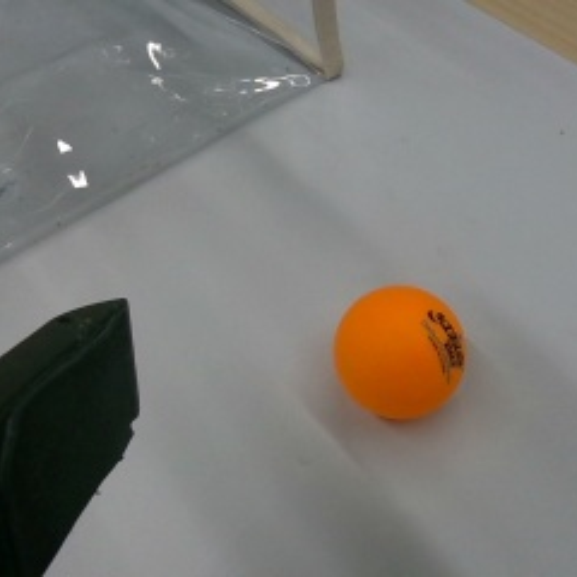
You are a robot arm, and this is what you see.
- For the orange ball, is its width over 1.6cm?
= yes
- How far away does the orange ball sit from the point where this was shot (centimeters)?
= 14.2
